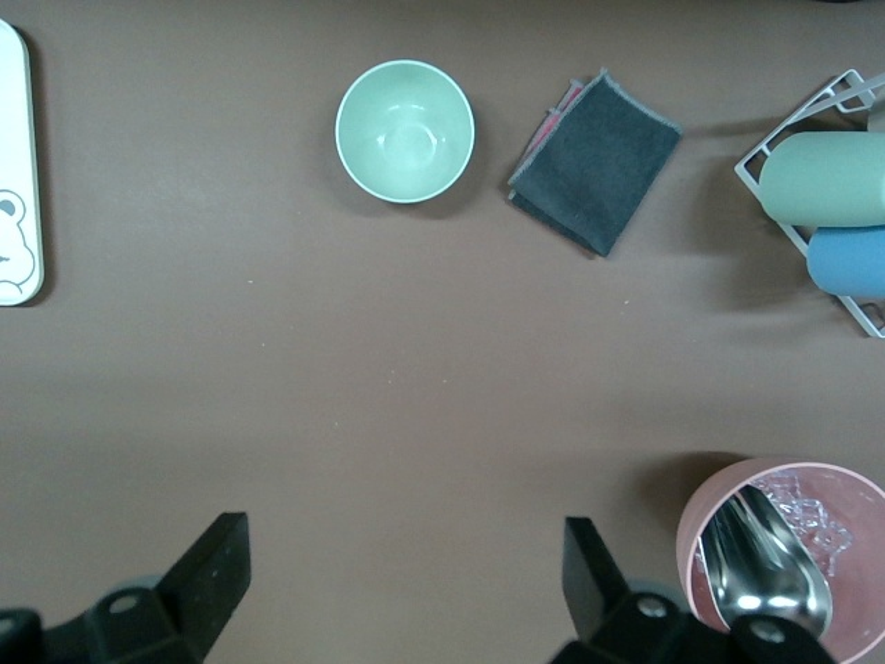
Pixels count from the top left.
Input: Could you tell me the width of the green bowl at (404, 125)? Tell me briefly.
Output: Around 0.120 metres across.
